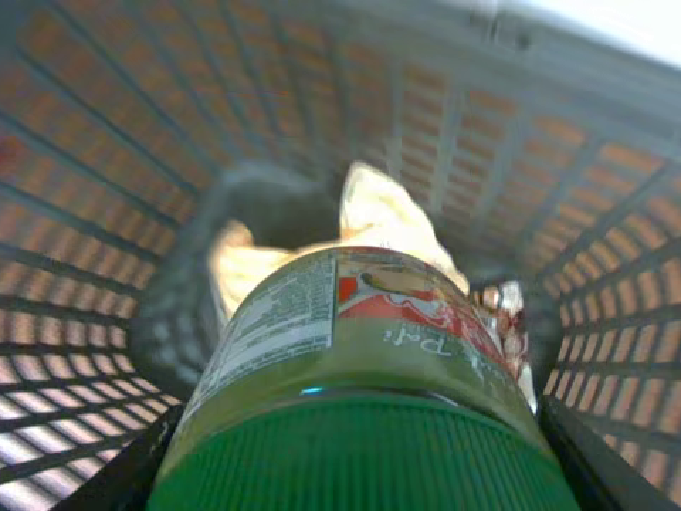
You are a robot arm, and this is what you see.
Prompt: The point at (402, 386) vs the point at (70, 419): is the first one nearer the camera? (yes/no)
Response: Yes

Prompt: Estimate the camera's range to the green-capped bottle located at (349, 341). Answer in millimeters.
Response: 73mm

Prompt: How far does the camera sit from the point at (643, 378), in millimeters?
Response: 249mm

